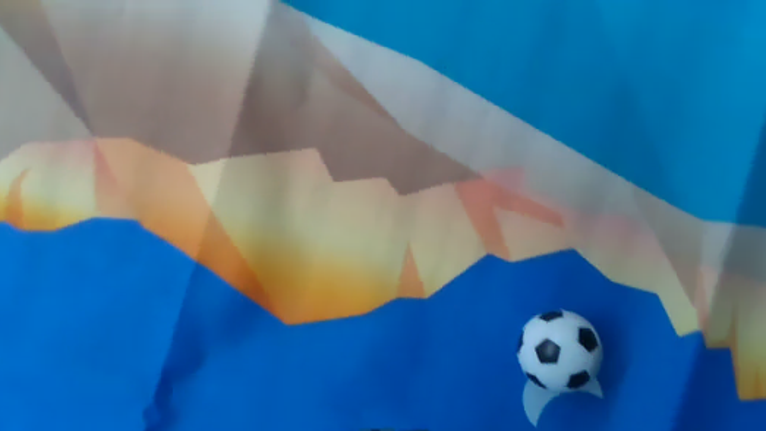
<question>How wide is the soccer ball near (561, 345), so I know how far to open the claw? Write numbers in words.</question>
<answer>three centimetres</answer>
<question>In this picture, how far from the camera is the soccer ball near (561, 345)? Write numbers in words.</question>
<answer>twenty-eight centimetres</answer>
